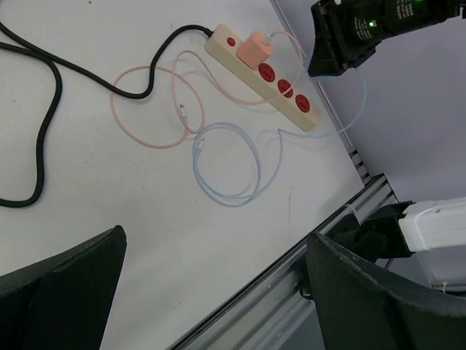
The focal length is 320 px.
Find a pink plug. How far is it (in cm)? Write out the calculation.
Location: (253, 52)
Opposite edges: (244, 62), (264, 41)
Size in pixels = √((264 - 244)² + (62 - 41)²) = 29 px
Physical size ≈ 4.3 cm
Distance = focal length · physical size / size in pixels = 320 · 4.3 / 29 = 47.4 cm
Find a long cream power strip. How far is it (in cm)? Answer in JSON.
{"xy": [222, 45], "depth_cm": 51.0}
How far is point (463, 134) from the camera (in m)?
0.604
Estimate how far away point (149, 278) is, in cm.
37.5
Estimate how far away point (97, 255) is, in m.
0.117
